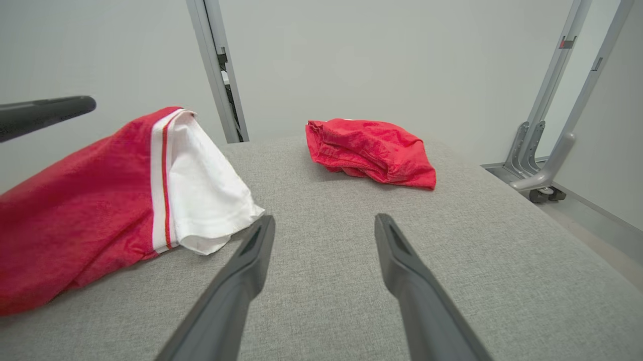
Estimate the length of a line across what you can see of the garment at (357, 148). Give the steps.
Real size ~ 15.2 cm
Endpoints: (307, 141), (427, 158)
Size in pixels = sqrt((427 - 307)**2 + (158 - 141)**2) = 121 px
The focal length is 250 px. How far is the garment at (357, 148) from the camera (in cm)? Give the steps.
Depth = focal length * real size / size in pixels = 250 * 15.2 / 121 = 31.4 cm
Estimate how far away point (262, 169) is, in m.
0.35
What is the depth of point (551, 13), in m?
0.67
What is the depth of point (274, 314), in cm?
18.2
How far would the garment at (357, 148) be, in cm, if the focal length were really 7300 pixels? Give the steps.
Depth = focal length * real size / size in pixels = 7300 * 15.2 / 121 = 917.0 cm
